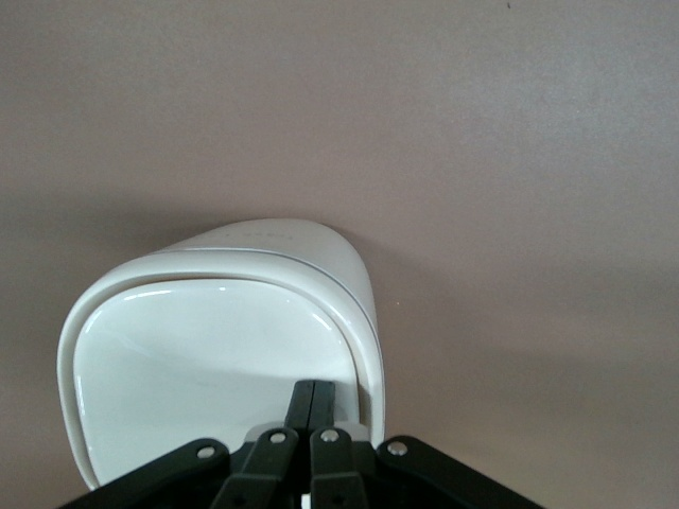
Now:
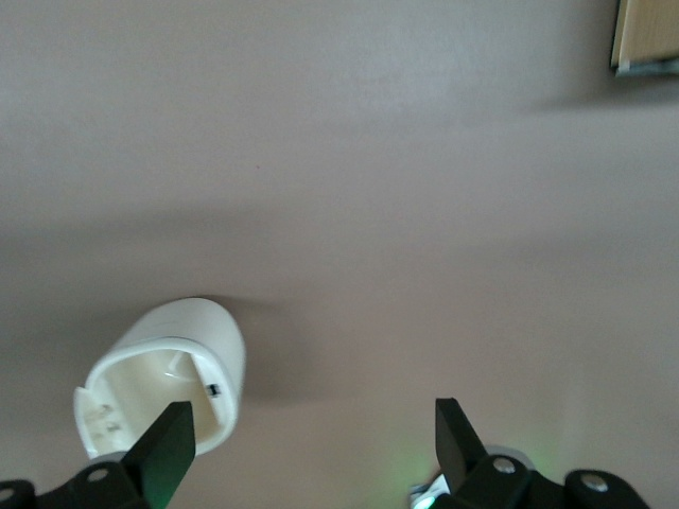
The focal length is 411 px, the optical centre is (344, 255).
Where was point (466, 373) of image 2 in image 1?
out of view
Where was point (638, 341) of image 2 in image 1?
out of view
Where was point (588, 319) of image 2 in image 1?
out of view
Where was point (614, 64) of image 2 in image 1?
out of view
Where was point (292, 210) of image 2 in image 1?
[544, 108]
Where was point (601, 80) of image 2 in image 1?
out of view
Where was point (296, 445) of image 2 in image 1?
out of view
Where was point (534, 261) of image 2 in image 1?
out of view
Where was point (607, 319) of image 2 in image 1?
out of view
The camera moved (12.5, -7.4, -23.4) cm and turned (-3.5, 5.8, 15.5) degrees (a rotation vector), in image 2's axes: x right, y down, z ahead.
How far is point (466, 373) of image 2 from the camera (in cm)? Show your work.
Match in image 1: out of view, so can't triangulate
Estimated depth ≈ 57.2 cm
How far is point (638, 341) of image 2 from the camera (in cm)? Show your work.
Match in image 1: out of view, so can't triangulate
Estimated depth ≈ 59.4 cm
